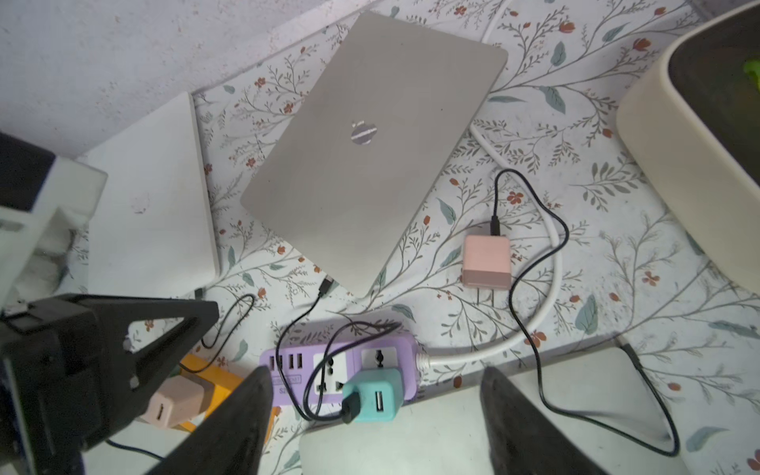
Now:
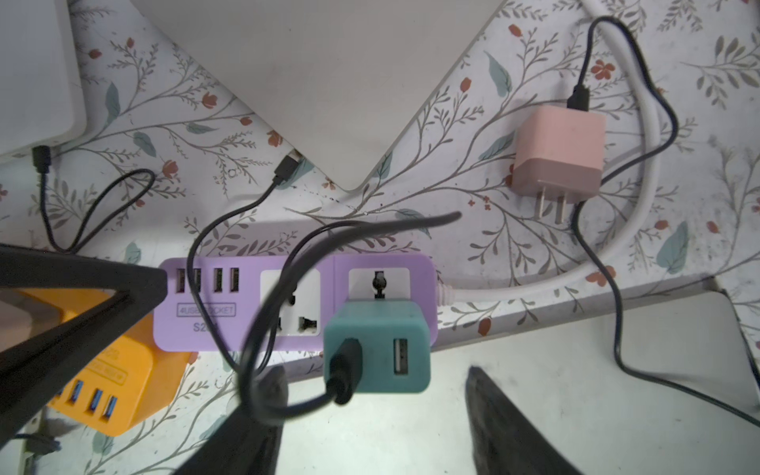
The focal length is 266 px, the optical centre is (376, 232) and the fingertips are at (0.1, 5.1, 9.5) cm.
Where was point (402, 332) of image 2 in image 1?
[380, 387]
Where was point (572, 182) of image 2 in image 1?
[492, 282]
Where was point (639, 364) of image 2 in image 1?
[563, 404]
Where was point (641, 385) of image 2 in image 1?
[566, 421]
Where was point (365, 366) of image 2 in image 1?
[362, 407]
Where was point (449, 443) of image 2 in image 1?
[436, 465]
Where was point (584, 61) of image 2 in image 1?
[494, 200]
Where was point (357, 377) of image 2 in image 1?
[355, 411]
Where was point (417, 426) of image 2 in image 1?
[415, 454]
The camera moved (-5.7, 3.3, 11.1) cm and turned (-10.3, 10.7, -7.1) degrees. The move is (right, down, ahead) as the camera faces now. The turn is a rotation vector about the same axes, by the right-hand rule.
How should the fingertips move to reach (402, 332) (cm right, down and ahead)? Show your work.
Same point in image 1: (380, 387)
Lens distortion: small
Corrected for the turn = (380, 387) rotated by (10.3, -10.7, 7.1) degrees = (316, 327)
Disparity in x = 316 - 402 = -86 px
Pixels from centre = 316 - 376 = -60 px
Depth = (focal length * move right - pixels from centre * move ahead) / disparity = (266 * (-5.7) - (-60) * 11.1) / (-86) = (-1516.2 - (-666)) / (-86) = -850.2 / (-86) = 9.9 cm
Right of the camera: about 1.0 cm
Down from the camera: about 3.5 cm
Offset = (right, down, depth) - fingertips = (1.0, 3.5, 9.9) - (0.1, 5.1, 9.5) = (0.9, -1.6, 0.4) cm
Between the fingers? maybe
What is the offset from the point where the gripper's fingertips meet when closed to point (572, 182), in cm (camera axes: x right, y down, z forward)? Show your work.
Same point in image 1: (492, 282)
Lens distortion: small
Corrected for the turn = (492, 282) rotated by (10.3, -10.7, 7.1) degrees = (432, 242)
Disparity in x = 432 - 572 = -140 px
Pixels from centre = 432 - 376 = 56 px
Depth = (focal length * move right - pixels from centre * move ahead) / disparity = (266 * (-5.7) - 56 * 11.1) / (-140) = (-1516.2 - 621.6) / (-140) = -2137.8 / (-140) = 15.3 cm
Right of the camera: about 11.3 cm
Down from the camera: about -2.7 cm
Offset = (right, down, depth) - fingertips = (11.3, -2.7, 15.3) - (0.1, 5.1, 9.5) = (11.2, -7.8, 5.8) cm
Between the fingers? no
